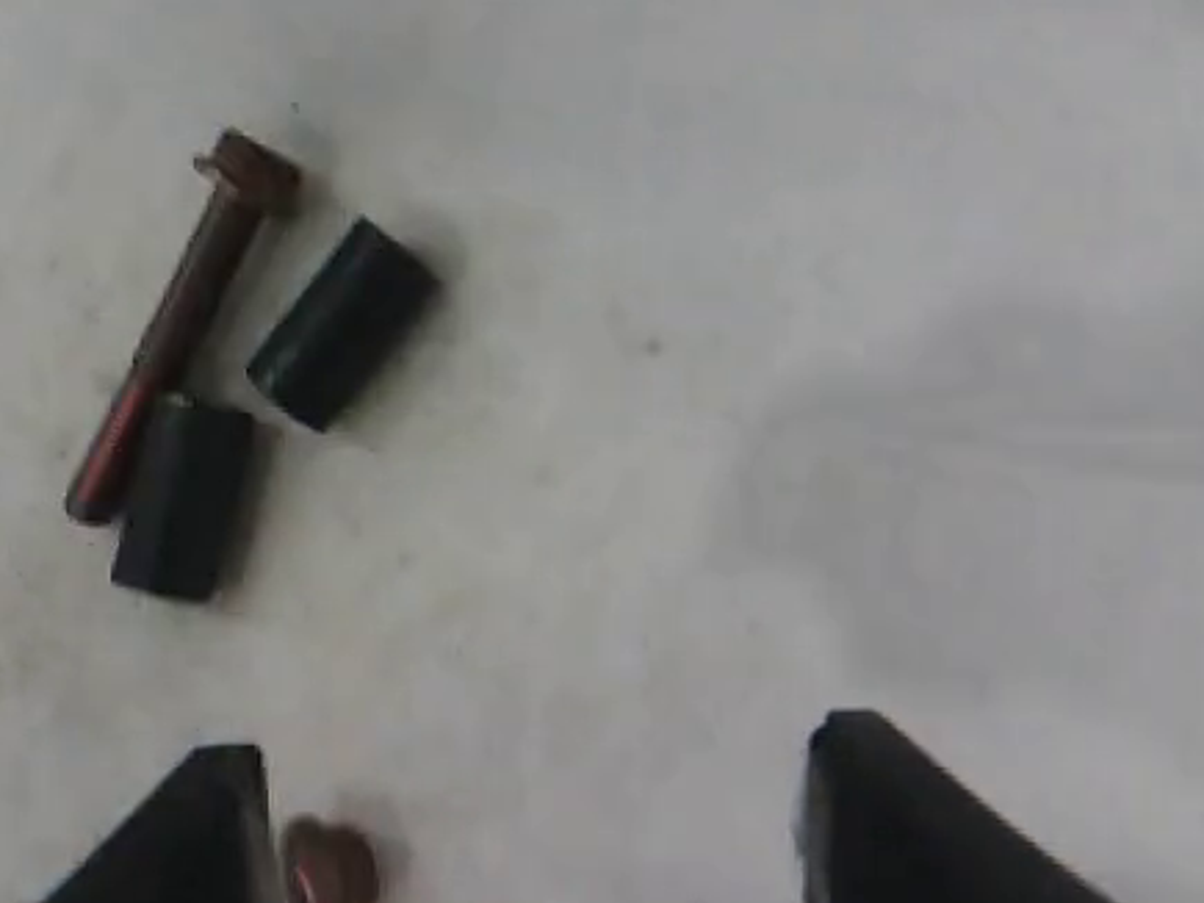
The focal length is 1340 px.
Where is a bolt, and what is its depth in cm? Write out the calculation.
Pixel: (253, 181)
Endpoints: (66, 496), (262, 148)
Span in pixels = √((262 − 66)² + (496 − 148)²) = 399 px
Physical span ≈ 7.1 cm
Depth = focal length × physical span ÷ span in pixels = 1340 × 7.1 ÷ 399 = 23.8 cm
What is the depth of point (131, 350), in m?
0.247
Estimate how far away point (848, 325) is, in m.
0.219
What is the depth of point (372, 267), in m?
0.224
